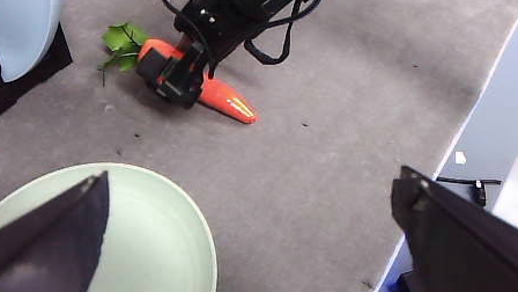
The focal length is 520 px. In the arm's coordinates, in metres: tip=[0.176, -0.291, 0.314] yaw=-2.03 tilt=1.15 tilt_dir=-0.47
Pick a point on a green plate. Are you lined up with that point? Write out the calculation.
Green plate: pixel (108, 265)
Going straight down, the gripper lands: below the image
Gap right in the image ≈ -0.107 m
Gap up in the image ≈ 0.118 m
Image right, in the arm's axes = (cos(yaw), sin(yaw)) = (cos(-2.03), sin(-2.03)) = (-0.443, -0.896)
Image up, in the arm's axes = (-sin(yaw), cos(yaw)) = (0.896, -0.443)
Move = gap right × image right + gap up × image up = -0.107 × (-0.443, -0.896) + 0.118 × (0.896, -0.443) = (0.153, 0.044) m
Target = tip + move = (0.176, -0.291) + (0.153, 0.044) = (0.329, -0.247) m
Length of the move = √(0.153² + 0.044²) = 0.159 m
Lined up (within 0.02 m)? 0.159 ≥ 0.02, so no
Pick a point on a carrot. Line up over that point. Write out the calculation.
Carrot: pixel (220, 100)
Going straight down, the gripper lands: below the image
Gap right in the image ≈ -0.025 m
Gap up in the image ≈ 0.278 m
Image right, in the arm's axes = (cos(yaw), sin(yaw)) = (cos(-2.03), sin(-2.03)) = (-0.443, -0.896)
Image up, in the arm's axes = (-sin(yaw), cos(yaw)) = (0.896, -0.443)
Move = gap right × image right + gap up × image up = -0.025 × (-0.443, -0.896) + 0.278 × (0.896, -0.443) = (0.260, -0.101) m
Target = tip + move = (0.176, -0.291) + (0.260, -0.101) = (0.436, -0.392) m
Length of the move = √(0.260² + (-0.101)²) = 0.279 m
Already lined up (within 0.02 m)? 0.279 ≥ 0.02, so no
